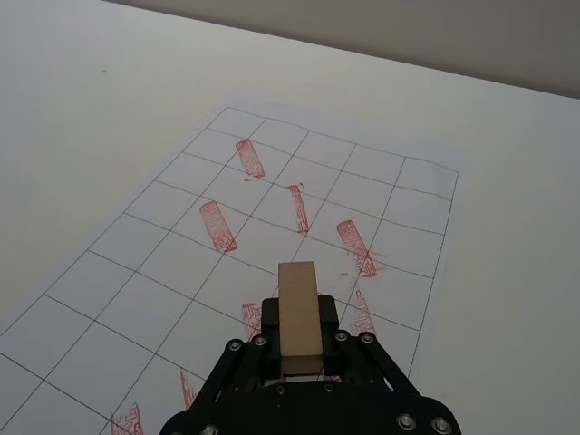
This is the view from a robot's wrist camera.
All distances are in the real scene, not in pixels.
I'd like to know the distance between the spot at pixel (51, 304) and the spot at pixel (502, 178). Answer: About 298 mm
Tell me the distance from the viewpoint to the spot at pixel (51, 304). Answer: About 207 mm
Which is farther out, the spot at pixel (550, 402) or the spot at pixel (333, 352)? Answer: The spot at pixel (550, 402)
